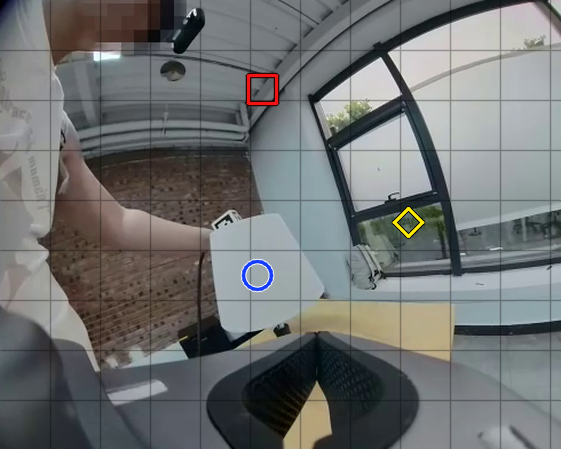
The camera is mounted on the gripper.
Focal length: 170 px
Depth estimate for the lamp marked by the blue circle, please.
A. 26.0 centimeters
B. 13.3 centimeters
A
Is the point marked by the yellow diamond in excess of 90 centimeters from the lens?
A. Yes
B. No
A
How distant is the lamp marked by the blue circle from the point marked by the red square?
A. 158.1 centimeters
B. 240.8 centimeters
B
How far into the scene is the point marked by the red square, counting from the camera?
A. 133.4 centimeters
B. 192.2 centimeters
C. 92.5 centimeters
B
